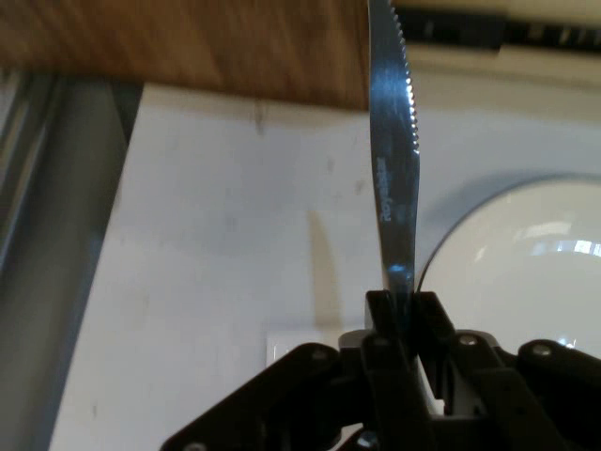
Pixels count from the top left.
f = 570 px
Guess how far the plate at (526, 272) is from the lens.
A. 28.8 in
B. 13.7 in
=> B.
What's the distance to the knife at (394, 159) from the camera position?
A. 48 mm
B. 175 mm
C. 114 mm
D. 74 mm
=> B.
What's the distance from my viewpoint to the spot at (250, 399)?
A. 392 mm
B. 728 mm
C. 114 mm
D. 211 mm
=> C.
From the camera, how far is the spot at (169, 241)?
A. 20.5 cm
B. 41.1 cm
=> B.
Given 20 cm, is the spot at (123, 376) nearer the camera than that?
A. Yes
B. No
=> B.
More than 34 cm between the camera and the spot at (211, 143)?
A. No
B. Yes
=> B.
